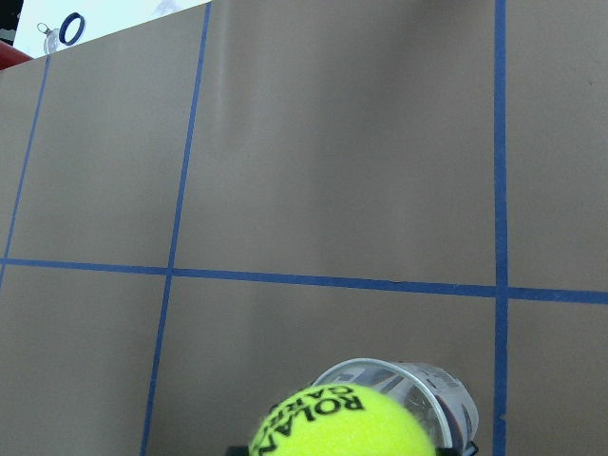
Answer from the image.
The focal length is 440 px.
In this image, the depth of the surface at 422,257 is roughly 0.425 m.
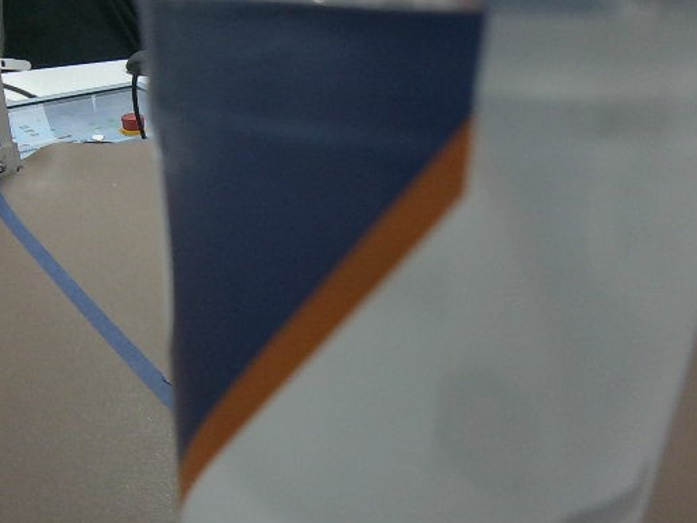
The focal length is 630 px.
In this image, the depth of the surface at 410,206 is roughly 0.160 m.
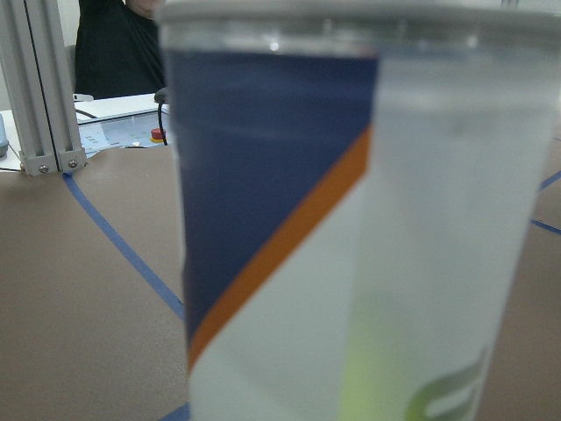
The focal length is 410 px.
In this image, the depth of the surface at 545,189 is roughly 0.562 m.
